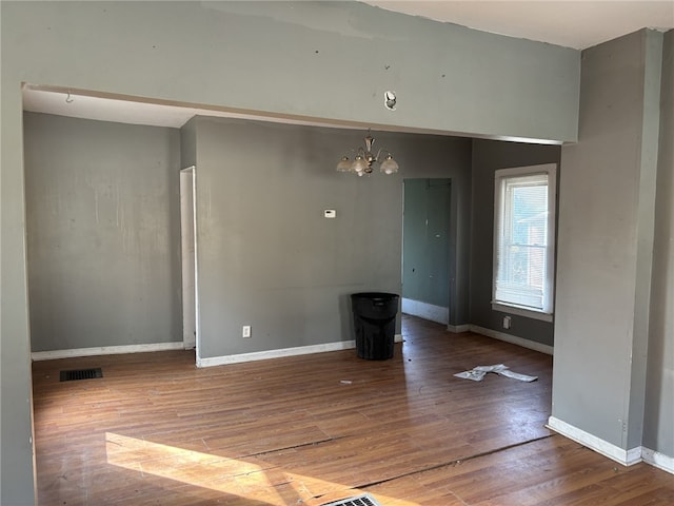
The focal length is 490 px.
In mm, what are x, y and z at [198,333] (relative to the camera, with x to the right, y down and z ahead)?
(-1403, 816, 5012)

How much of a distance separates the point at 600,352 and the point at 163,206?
15.0 ft

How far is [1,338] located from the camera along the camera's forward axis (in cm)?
190

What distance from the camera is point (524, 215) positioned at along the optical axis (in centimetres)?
584

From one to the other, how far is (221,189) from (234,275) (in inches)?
35.3

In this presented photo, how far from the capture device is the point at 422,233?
292 inches

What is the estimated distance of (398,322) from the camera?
6117 mm

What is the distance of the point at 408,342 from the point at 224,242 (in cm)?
256

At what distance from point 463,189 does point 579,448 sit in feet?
12.7

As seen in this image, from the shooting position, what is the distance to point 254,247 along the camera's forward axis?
17.1 feet

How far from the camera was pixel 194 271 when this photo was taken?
5.72 metres

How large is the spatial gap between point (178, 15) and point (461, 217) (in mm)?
5028

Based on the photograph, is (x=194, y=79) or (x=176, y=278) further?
(x=176, y=278)

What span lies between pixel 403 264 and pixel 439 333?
163 cm

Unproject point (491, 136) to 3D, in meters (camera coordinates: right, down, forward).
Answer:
(0.96, -0.72, 3.08)

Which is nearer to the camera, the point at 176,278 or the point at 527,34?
the point at 527,34

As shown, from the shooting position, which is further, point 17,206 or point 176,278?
point 176,278

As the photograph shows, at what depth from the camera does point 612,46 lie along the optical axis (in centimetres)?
309

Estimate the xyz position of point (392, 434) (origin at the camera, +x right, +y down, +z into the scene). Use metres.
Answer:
(0.39, 1.28, 3.49)

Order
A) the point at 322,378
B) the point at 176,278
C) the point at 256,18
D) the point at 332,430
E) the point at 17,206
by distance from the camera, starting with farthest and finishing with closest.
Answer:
the point at 176,278
the point at 322,378
the point at 332,430
the point at 256,18
the point at 17,206

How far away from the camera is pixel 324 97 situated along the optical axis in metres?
2.47

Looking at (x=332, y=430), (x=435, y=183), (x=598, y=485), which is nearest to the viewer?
(x=598, y=485)

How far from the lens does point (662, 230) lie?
302cm
